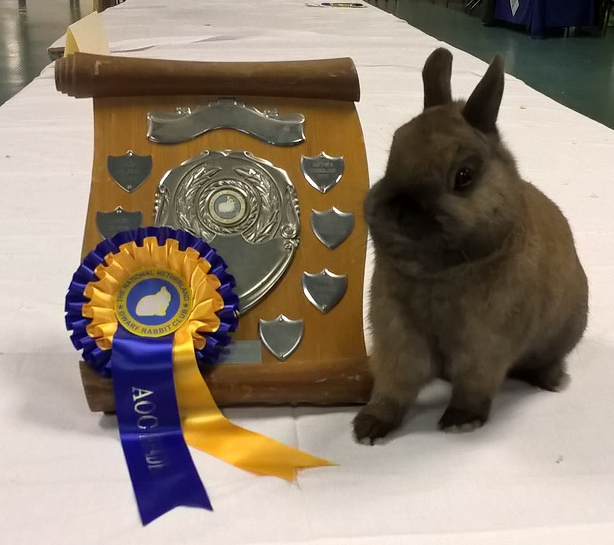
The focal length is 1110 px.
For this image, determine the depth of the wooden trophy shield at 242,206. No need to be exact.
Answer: Close to 761 mm.
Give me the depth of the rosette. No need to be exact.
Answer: The depth is 699 mm.
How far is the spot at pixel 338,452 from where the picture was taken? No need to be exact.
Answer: 696 mm from the camera.
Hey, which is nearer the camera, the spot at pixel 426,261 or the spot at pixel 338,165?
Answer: Closer: the spot at pixel 426,261
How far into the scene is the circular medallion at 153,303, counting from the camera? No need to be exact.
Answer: 725 mm or so.
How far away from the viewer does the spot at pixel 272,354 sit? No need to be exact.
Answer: 733 mm.
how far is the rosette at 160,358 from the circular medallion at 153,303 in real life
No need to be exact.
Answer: Just about 43 mm.
